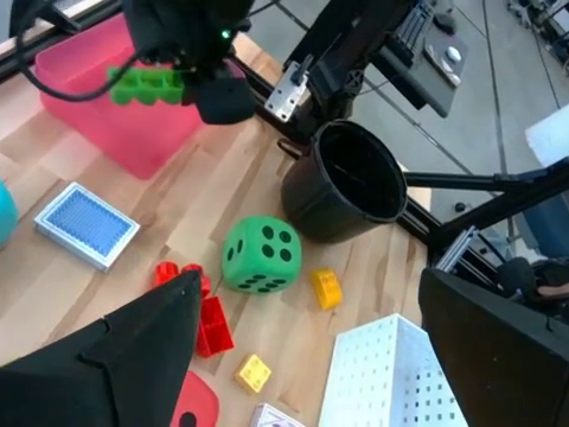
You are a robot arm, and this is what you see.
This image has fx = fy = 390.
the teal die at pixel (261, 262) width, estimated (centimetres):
10
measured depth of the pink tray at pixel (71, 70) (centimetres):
51
